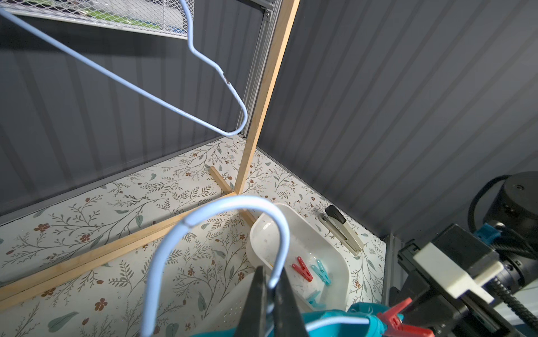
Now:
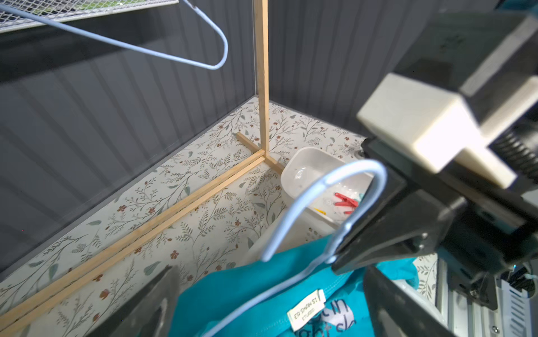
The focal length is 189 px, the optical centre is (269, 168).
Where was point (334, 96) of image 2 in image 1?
[308, 156]
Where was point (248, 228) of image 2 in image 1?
[202, 280]
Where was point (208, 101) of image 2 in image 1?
[187, 126]
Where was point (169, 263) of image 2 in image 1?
[90, 317]
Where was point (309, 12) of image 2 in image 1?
[302, 82]
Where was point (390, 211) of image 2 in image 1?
moved
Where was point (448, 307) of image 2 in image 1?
out of view
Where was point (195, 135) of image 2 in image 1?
[163, 155]
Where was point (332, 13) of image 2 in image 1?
[320, 90]
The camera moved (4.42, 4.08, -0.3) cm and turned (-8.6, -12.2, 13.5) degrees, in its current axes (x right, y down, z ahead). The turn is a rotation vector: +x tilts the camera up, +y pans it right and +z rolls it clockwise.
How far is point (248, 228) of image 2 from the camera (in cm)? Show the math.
In image 1: (202, 280)
Lens distortion: small, but non-square pixels can throw off triangulation
Estimated depth ≈ 43.6 cm
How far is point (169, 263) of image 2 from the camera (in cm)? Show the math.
In image 1: (90, 317)
Lens distortion: small, but non-square pixels can throw off triangulation
Estimated depth ≈ 38.4 cm
